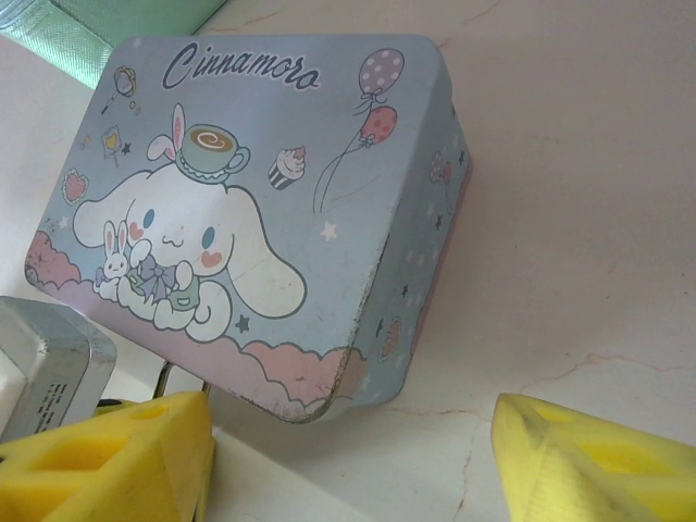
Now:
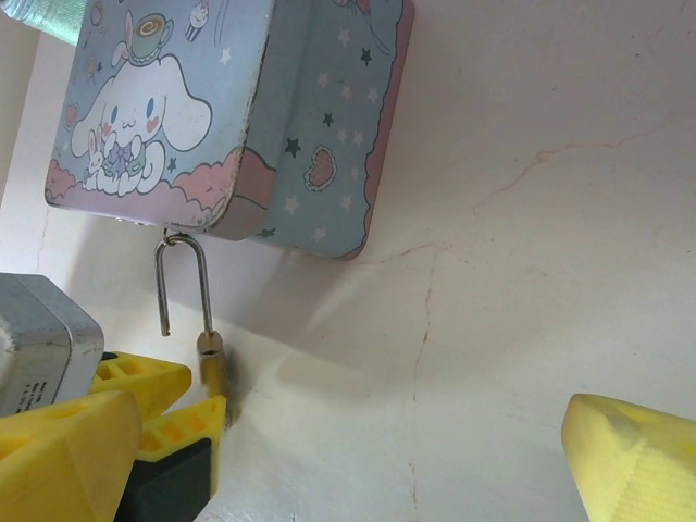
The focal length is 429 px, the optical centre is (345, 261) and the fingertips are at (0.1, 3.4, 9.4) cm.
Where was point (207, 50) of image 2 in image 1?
[301, 211]
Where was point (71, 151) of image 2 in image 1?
[73, 233]
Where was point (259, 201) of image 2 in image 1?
[349, 394]
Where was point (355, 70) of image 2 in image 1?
[430, 237]
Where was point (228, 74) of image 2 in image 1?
[333, 255]
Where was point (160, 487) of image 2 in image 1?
out of view
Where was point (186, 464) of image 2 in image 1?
out of view
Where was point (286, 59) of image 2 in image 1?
[395, 251]
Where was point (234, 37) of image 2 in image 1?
[342, 216]
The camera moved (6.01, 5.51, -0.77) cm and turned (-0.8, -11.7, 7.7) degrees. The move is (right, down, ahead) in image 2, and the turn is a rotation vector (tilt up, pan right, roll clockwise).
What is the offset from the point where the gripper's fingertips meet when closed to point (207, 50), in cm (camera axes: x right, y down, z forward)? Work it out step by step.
Match in image 1: (301, 211)
Lens distortion: small
Corrected for the turn = (301, 211) rotated by (0.8, 11.7, -7.7) degrees = (382, 205)
Disparity in x = 382 − 207 = 175 px
Pixels from centre = 382 − 345 = 37 px
Depth = (focal length × move right − pixels from centre × move ahead) / disparity = (429 × 6.01 − 37 × (-0.77)) / 175 = (2578.29 − (-28.49)) / 175 = 2606.78 / 175 = 14.9 cm
Right of the camera = (x − centre x) × depth / focal length = (207 − 345) × 14.9 / 429 = -4.8 cm
Down from the camera = (y − centre y) × depth / focal length = (50 − 261) × 14.9 / 429 = -7.3 cm
Offset = (right, down, depth) − fingertips = (-4.8, -7.3, 14.9) − (0.1, 3.4, 9.4) = (-4.9, -10.7, 5.5) cm
Between the fingers? no
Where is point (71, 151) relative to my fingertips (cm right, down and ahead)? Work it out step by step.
Match in image 1: (73, 233)
Lens distortion: small
Corrected for the turn = (73, 233) rotated by (0.8, 11.7, -7.7) degrees = (181, 258)
Disparity in x = 181 − 71 = 110 px
Pixels from centre = 181 − 345 = -164 px
Depth = (focal length × move right − pixels from centre × move ahead) / disparity = (429 × 6.01 − (-164) × (-0.77)) / 110 = (2578.29 − 126.28) / 110 = 2452.01 / 110 = 22.3 cm
Right of the camera ≈ -14.5 cm
Down from the camera ≈ -5.8 cm
Offset = (right, down, depth) − fingertips = (-14.5, -5.8, 22.3) − (0.1, 3.4, 9.4) = (-14.6, -9.2, 12.9) cm
Between the fingers? no
